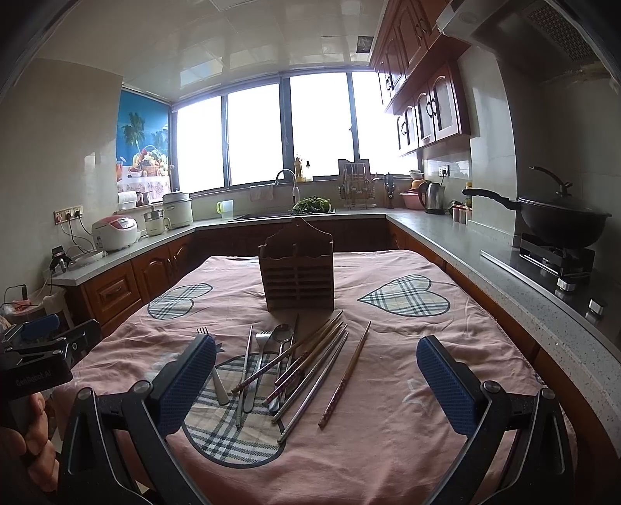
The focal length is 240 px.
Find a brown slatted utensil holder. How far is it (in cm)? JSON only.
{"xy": [296, 262], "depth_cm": 45.7}
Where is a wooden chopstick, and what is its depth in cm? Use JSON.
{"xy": [330, 407], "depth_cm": 24.8}
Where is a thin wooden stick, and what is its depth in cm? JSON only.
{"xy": [309, 337], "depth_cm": 38.9}
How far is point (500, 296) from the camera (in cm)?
36.6
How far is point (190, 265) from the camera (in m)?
1.612
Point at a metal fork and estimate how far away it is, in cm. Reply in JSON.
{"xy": [223, 397], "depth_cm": 26.6}
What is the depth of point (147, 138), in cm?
169.2
